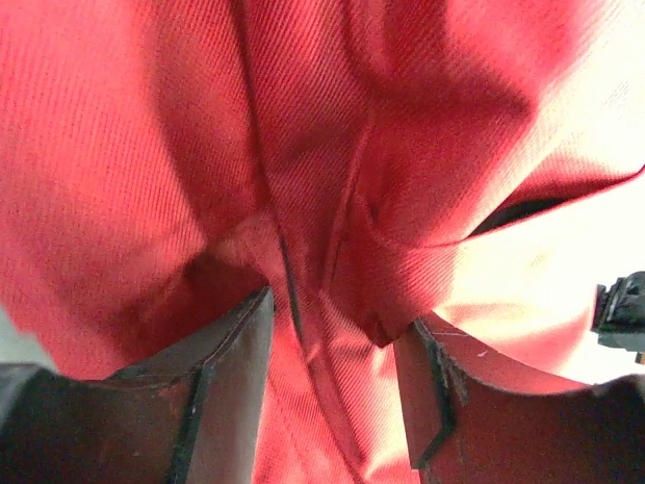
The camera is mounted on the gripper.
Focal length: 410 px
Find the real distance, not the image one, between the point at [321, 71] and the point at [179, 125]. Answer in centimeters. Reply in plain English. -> Somewhere around 4.2 centimetres.
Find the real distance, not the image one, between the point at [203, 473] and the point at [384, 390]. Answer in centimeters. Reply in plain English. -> Somewhere around 8.6 centimetres.
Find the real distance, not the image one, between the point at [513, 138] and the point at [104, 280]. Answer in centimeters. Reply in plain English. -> Somewhere around 12.2 centimetres.
